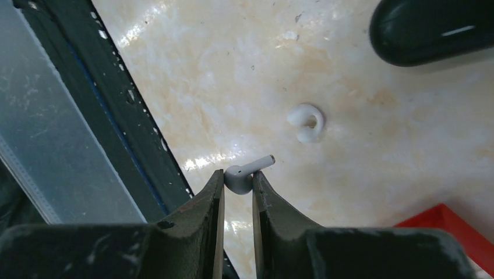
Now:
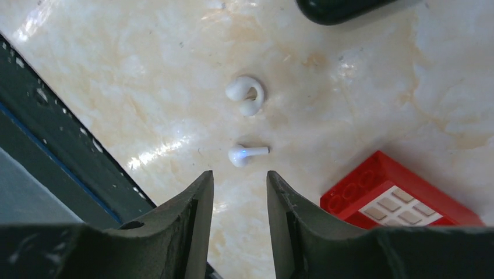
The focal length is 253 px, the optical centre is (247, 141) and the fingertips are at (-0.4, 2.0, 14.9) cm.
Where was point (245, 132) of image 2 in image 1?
[299, 157]
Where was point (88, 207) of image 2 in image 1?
[145, 197]
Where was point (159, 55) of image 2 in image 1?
[231, 74]
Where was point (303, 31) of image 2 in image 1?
[373, 69]
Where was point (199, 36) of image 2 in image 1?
[270, 62]
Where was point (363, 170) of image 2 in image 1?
[420, 221]
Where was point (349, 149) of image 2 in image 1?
[407, 195]
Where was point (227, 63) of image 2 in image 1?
[292, 89]
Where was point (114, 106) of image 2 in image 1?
[184, 113]
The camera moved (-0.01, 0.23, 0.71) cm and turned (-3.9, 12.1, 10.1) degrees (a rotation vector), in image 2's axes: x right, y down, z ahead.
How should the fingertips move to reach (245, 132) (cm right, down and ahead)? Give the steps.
Match in image 1: (299, 157)
Lens distortion: small
Without the rotation = (299, 157) rotated by (3.9, -12.1, -10.1) degrees = (246, 135)
Disparity in y = 135 - 132 = 3 px, too small to triangulate
Depth ≈ 19.6 cm
Right of the camera = (x - centre x) · depth / focal length = (245 - 247) · 19.6 / 253 = -0.2 cm
Down from the camera = (y - centre y) · depth / focal length = (132 - 141) · 19.6 / 253 = -0.7 cm
Offset = (right, down, depth) - fingertips = (-0.2, -0.7, 19.6) - (-0.4, 2.0, 14.9) = (0.2, -2.7, 4.7) cm
Between the fingers? no
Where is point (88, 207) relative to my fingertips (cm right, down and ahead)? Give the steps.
Match in image 1: (145, 197)
Lens distortion: small
Without the rotation = (145, 197) rotated by (3.9, -12.1, -10.1) degrees = (90, 208)
Disparity in x = 90 - 88 = 2 px, too small to triangulate
Depth ≈ 29.5 cm
Right of the camera ≈ -18.8 cm
Down from the camera ≈ 7.8 cm
Offset = (right, down, depth) - fingertips = (-18.8, 7.8, 29.5) - (-0.4, 2.0, 14.9) = (-18.4, 5.8, 14.6) cm
Between the fingers? no
